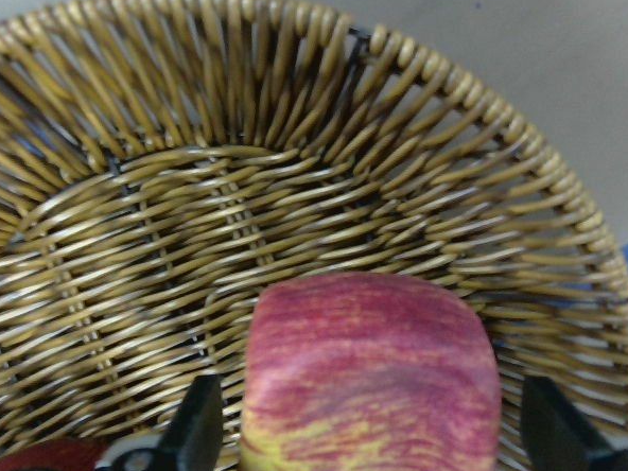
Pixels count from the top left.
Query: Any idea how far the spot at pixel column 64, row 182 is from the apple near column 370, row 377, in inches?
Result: 4.4 inches
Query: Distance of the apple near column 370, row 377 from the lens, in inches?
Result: 4.1 inches
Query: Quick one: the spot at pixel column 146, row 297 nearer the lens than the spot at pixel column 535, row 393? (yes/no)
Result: No
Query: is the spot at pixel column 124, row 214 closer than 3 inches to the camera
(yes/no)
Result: No
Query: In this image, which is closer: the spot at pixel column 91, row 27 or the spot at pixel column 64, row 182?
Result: The spot at pixel column 91, row 27
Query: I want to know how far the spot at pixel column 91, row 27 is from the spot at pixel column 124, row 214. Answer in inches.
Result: 2.2 inches
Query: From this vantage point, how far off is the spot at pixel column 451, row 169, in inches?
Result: 5.9 inches
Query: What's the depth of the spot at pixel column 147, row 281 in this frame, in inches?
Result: 6.3 inches
